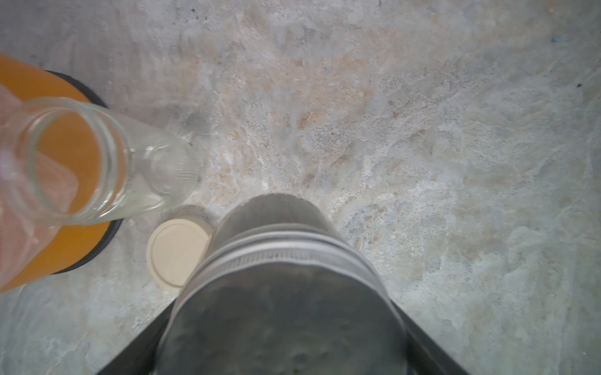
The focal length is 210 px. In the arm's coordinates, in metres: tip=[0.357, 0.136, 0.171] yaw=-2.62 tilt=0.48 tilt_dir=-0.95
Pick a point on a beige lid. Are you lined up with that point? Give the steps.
Beige lid: at (178, 242)
Where the gripper would land: (295, 235)
Gap right in the picture ≈ -0.133 m
Gap up in the picture ≈ -0.007 m
Picture right, in the arm's axes = (cos(yaw), sin(yaw)) = (cos(-2.62), sin(-2.62)) = (-0.867, -0.498)
Picture up, in the arm's axes = (-sin(yaw), cos(yaw)) = (0.498, -0.867)
Move = gap right × picture right + gap up × picture up = -0.133 × (-0.867, -0.498) + (-0.007) × (0.498, -0.867) = (0.112, 0.072) m
Goal = tip + move = (0.357, 0.136) + (0.112, 0.072) = (0.469, 0.208) m
Distance to move = √(0.112² + 0.072²) = 0.133 m
Lined up (within 0.02 m)? 0.133 ≥ 0.02, so no
